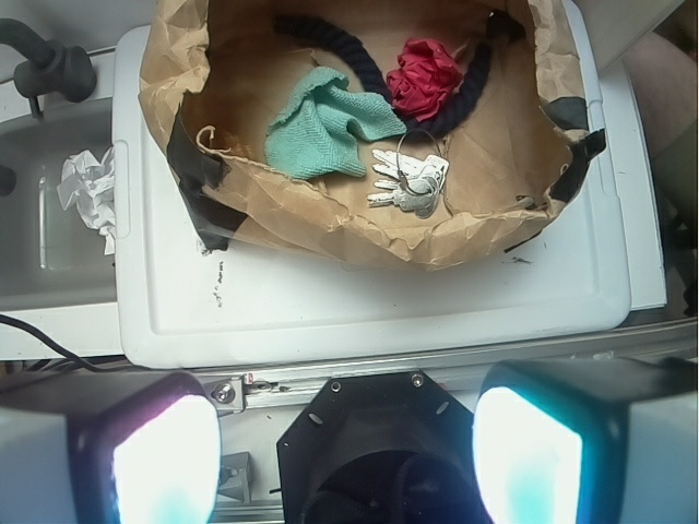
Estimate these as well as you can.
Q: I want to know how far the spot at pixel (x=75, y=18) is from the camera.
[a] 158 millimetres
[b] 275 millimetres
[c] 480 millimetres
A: [b] 275 millimetres
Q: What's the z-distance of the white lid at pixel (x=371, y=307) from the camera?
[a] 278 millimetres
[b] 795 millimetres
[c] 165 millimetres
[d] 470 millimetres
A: [a] 278 millimetres
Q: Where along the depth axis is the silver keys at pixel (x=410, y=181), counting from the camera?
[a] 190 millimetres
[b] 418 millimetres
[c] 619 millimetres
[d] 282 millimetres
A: [d] 282 millimetres
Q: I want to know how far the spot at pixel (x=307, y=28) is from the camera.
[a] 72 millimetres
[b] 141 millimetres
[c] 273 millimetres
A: [c] 273 millimetres
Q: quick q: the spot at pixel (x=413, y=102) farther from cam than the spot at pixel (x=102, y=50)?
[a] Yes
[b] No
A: [b] No
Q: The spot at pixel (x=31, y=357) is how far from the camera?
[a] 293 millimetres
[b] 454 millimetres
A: [a] 293 millimetres
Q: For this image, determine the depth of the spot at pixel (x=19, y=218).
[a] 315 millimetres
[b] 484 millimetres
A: [a] 315 millimetres
